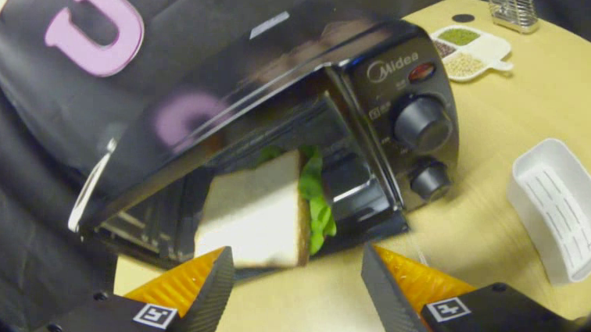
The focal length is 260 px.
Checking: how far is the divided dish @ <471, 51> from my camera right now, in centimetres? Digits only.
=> 29.5
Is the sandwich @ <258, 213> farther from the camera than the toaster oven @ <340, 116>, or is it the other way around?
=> sandwich
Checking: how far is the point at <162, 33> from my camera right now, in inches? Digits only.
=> 18.4
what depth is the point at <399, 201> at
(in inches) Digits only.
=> 7.7
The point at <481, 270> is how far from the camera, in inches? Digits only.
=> 6.1
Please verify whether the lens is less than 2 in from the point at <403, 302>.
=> no
